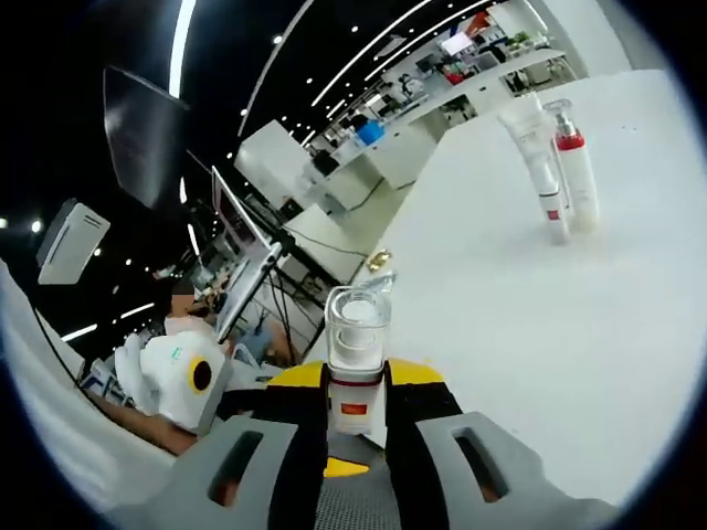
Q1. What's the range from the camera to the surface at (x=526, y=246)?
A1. 26.9 centimetres.

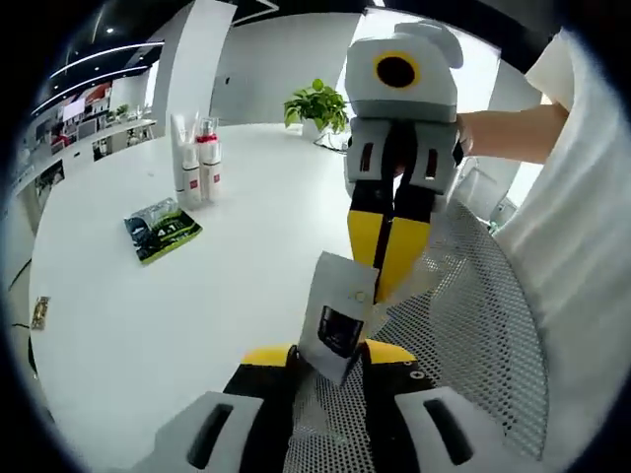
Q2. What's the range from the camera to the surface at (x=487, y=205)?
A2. 140.3 centimetres.

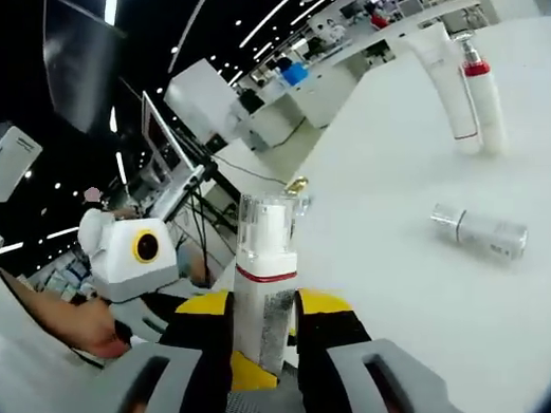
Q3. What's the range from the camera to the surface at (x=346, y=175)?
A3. 43.3 centimetres.

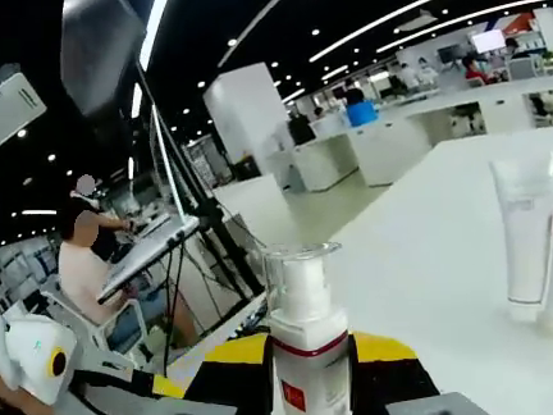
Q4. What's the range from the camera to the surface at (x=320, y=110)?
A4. 522.0 centimetres.

